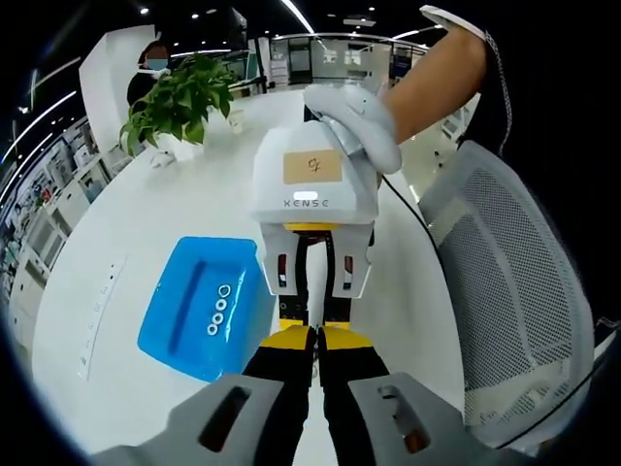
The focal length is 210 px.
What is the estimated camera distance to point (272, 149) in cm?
9.1

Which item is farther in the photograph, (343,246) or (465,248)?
(465,248)

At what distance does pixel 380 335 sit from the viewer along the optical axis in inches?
8.02

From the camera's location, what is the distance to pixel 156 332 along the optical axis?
172 mm

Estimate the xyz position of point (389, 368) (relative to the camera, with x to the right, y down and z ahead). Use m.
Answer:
(0.081, 0.145, 0.176)

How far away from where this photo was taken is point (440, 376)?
0.16 meters

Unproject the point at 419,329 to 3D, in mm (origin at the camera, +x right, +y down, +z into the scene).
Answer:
(125, 114, 202)

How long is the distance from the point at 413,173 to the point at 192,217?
76.79 inches

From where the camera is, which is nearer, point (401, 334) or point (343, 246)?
point (343, 246)

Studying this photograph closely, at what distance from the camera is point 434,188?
31.9cm

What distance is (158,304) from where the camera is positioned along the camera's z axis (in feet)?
0.61

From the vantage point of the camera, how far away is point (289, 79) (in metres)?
4.64

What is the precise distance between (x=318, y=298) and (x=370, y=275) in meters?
0.07

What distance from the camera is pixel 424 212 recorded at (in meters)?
0.34

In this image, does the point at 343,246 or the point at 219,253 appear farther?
the point at 219,253

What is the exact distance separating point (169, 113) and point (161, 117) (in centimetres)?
2.5

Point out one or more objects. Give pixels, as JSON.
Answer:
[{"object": "white mesh chair", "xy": [514, 292]}]

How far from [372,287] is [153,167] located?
0.81m
